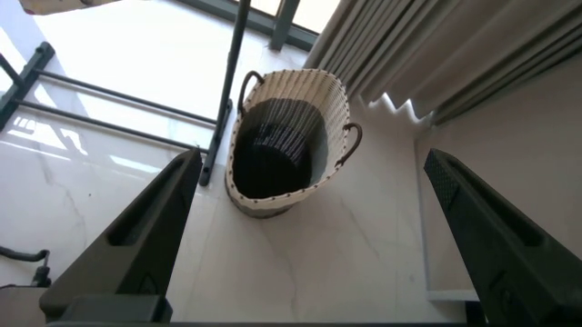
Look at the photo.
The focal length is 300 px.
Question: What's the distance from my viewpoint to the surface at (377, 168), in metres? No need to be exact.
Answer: About 1.38 m

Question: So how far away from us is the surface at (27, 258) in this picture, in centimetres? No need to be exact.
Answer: About 90 cm

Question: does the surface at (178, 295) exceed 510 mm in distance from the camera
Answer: Yes

